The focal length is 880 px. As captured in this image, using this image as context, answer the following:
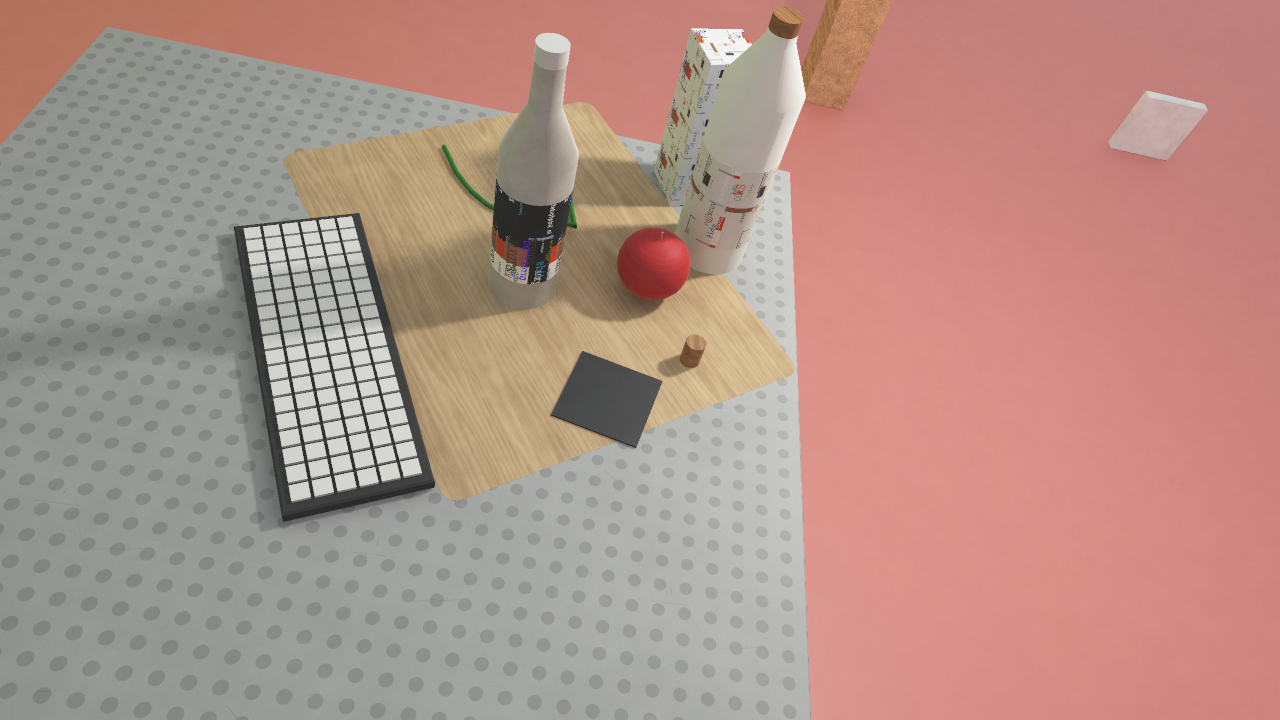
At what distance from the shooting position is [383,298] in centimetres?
93.0

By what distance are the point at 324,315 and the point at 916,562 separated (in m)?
1.341

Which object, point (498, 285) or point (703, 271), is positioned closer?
point (498, 285)

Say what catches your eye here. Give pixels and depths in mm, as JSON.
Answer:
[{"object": "keyboard", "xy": [328, 367], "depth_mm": 843}, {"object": "bottle", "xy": [743, 146], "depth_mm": 906}]

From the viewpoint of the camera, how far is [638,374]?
36.60 inches

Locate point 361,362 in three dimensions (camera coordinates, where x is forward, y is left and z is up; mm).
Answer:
(854, 270, -2)

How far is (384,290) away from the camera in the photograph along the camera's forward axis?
93.7 centimetres

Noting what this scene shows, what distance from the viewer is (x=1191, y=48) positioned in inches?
139.55

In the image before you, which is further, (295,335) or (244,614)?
(295,335)

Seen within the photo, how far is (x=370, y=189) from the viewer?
1028mm

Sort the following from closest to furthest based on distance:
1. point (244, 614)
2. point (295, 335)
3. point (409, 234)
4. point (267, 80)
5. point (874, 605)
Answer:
point (244, 614), point (295, 335), point (409, 234), point (267, 80), point (874, 605)

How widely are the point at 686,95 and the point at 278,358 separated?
1.757 feet

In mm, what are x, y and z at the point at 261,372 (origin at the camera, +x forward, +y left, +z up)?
(829, 357, -12)

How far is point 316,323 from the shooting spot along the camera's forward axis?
873mm

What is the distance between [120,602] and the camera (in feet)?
2.265

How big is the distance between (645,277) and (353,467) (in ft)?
1.184

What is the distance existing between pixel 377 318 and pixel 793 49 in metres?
0.492

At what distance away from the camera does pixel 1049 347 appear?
89.26 inches
